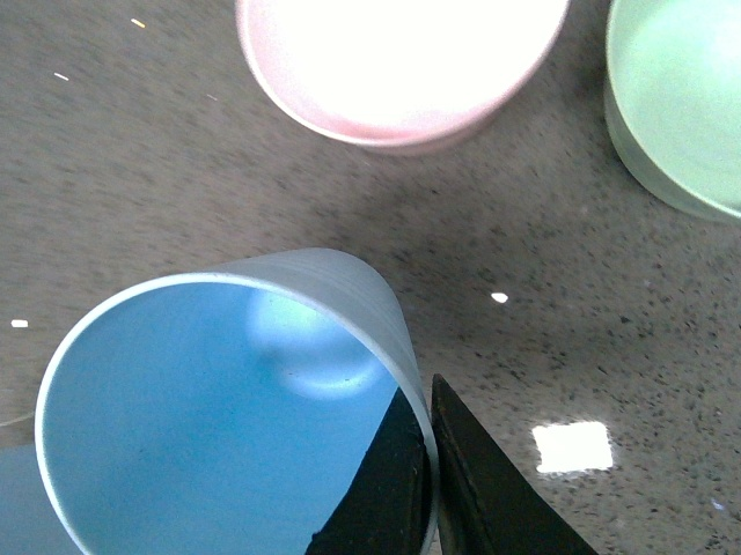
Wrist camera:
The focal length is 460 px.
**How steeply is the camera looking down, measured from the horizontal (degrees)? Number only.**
78

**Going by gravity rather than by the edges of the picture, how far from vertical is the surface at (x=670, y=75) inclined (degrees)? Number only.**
78

